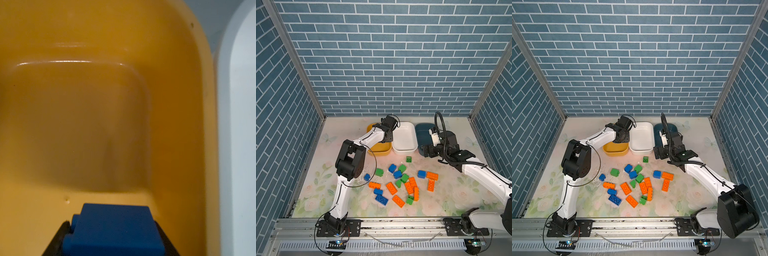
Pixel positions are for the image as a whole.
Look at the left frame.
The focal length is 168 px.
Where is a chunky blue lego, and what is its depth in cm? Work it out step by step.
Position in the image: (114, 238)
Edges: (65, 235), (160, 235)
Size in the image = 160 − 65 = 95 px
True size ≈ 4.1 cm
Distance = focal length × true size ÷ size in the image = 168 × 4.1 ÷ 95 = 7.3 cm
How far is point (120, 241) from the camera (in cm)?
6.8
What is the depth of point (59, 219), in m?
0.135
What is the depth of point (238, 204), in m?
0.130
